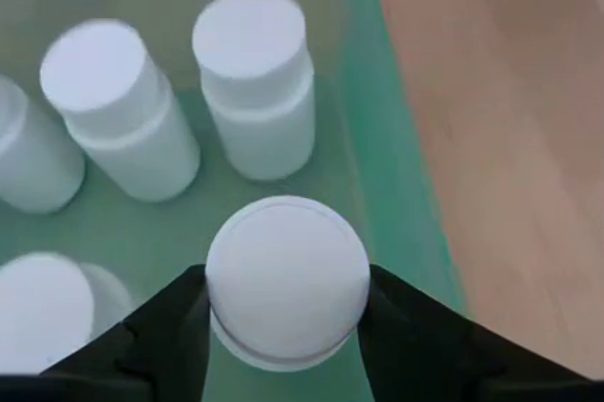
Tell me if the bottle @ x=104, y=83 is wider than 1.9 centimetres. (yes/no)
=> Yes.
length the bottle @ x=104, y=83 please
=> It comes to about 7.5 centimetres.
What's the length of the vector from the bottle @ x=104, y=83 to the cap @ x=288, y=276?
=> Best guess: 8.8 centimetres.
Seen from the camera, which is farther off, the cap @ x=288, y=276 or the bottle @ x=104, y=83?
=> The bottle is deeper.
